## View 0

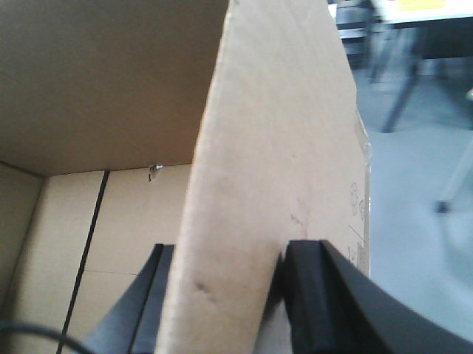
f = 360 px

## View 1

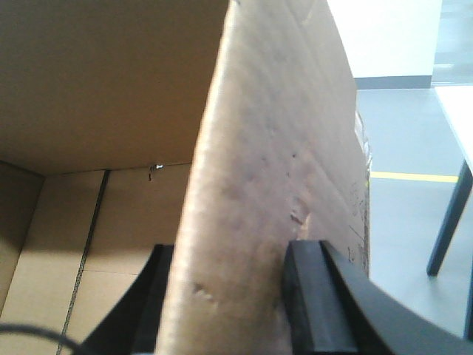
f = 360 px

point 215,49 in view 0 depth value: 21.0 cm.
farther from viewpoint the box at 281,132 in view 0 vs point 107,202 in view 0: Point 107,202 in view 0.
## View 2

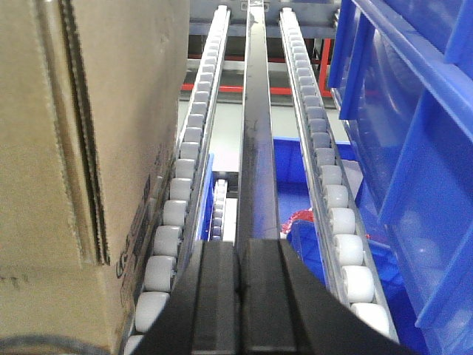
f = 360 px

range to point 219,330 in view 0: 8.1 cm.
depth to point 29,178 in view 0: 44.5 cm.
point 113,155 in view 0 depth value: 36.0 cm.
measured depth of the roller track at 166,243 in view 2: 34.4 cm.
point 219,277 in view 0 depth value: 8.3 cm.
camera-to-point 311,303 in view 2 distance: 7.6 cm.
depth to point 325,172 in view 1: 15.1 cm.
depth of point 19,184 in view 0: 43.9 cm.
